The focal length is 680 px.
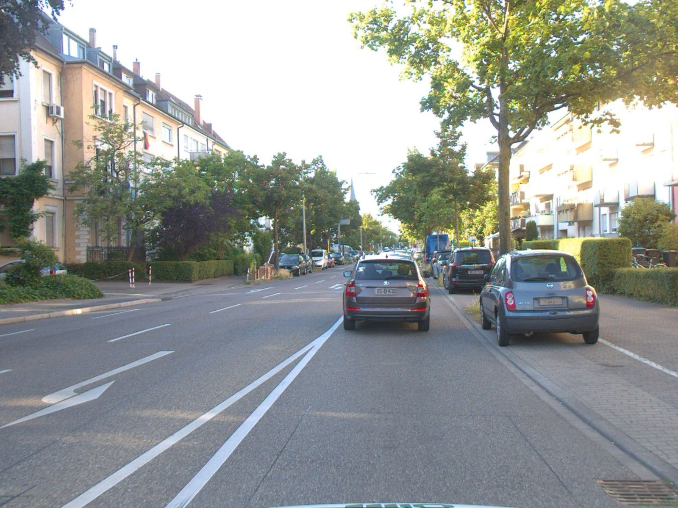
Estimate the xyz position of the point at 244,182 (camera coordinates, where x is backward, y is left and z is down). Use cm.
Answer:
(-4371, 602, -434)

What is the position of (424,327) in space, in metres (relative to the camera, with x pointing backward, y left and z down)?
(-13.24, -1.66, 1.36)

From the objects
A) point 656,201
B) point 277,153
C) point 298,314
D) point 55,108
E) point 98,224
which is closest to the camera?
point 298,314

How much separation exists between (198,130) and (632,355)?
201 feet

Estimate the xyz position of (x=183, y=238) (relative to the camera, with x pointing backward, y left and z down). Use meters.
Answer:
(-37.34, 8.40, -0.83)

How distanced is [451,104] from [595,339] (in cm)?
1166

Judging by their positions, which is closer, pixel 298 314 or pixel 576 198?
pixel 298 314

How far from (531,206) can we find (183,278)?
145ft

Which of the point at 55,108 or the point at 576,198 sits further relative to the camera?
the point at 576,198

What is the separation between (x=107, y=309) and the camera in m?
22.9

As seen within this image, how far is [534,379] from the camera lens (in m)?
8.42

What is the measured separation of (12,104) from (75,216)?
6.63m

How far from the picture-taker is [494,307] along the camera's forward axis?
1180 cm

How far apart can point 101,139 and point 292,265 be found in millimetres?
15193

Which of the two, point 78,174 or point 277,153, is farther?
point 277,153

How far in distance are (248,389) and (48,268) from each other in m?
20.0

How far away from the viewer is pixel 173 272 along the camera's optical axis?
3814 cm

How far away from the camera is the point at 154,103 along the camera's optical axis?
5617 cm

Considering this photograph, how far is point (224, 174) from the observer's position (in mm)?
44177

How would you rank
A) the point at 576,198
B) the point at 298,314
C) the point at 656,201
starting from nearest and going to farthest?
the point at 298,314 < the point at 656,201 < the point at 576,198

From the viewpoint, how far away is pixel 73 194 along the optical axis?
39.1m

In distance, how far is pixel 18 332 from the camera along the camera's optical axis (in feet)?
51.2

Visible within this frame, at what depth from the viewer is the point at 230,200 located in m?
45.5
